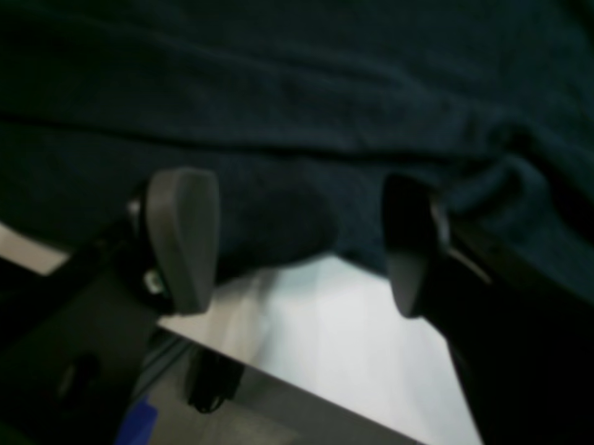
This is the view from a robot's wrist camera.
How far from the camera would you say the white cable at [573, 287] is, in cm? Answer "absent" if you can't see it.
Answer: absent
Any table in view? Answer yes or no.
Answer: yes
